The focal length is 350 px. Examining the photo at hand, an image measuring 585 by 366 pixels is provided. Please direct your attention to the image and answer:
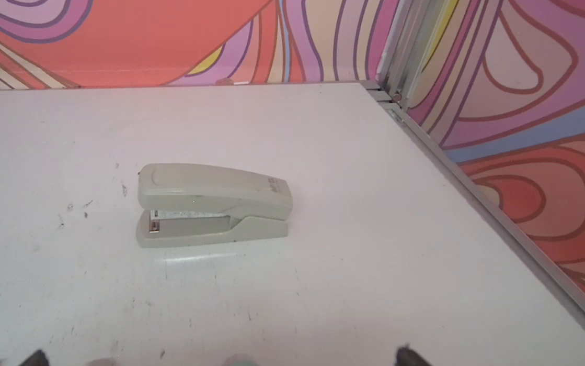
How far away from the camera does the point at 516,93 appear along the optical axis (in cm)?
34.3

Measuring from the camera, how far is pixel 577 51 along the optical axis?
295 millimetres

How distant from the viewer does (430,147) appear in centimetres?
41.4

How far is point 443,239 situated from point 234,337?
0.618ft

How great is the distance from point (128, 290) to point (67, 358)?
0.152 ft

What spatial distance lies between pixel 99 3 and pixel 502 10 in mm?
395

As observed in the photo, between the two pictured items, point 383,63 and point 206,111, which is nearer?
point 206,111

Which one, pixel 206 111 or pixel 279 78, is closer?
pixel 206 111

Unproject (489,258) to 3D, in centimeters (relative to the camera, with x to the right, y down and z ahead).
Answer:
(14.6, 5.3, 30.5)

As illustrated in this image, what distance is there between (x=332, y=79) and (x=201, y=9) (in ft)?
0.653

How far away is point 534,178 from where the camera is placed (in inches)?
13.20

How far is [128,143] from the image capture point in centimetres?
30.9

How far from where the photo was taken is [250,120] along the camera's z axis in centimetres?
38.1

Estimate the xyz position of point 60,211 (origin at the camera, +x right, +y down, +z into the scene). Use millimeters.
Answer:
(-174, 20, 237)

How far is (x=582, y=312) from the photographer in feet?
0.946

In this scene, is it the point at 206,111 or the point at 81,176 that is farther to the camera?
the point at 206,111

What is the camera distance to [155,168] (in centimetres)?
23.1

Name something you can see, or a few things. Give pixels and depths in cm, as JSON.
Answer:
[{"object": "grey stapler", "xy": [212, 203], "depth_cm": 23.3}]
